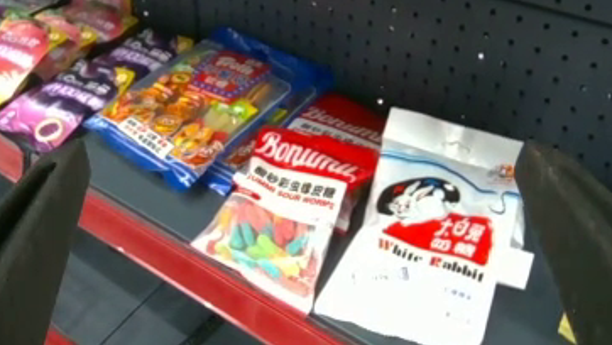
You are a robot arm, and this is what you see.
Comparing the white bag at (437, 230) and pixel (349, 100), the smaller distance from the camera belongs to the white bag at (437, 230).
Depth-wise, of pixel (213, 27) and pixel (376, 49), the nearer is pixel (376, 49).
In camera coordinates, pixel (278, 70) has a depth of 661 millimetres.
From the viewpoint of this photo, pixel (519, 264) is 470 millimetres away.
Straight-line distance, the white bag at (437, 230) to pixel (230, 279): 181 millimetres.
